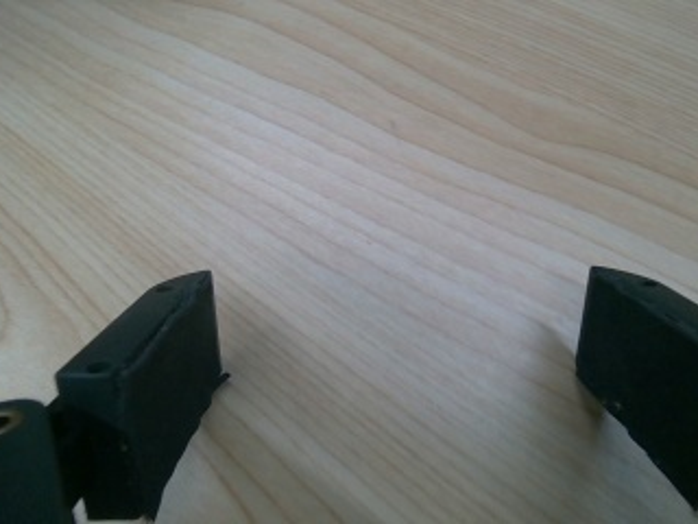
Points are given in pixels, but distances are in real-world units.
[request] Distance between the spot at <614, 193> and the spot at <238, 293> please
[reply] 4.0 in.
[request] How far from the camera would you say the spot at <614, 193> is?
[reply] 4.9 in.
[request] How much farther away does the spot at <203, 149> sit than the spot at <7, 378>?
[reply] 1.2 in.
[request] Is the gap between the camera and the spot at <491, 215> smaller than 3 in? Return a boolean.
[reply] False
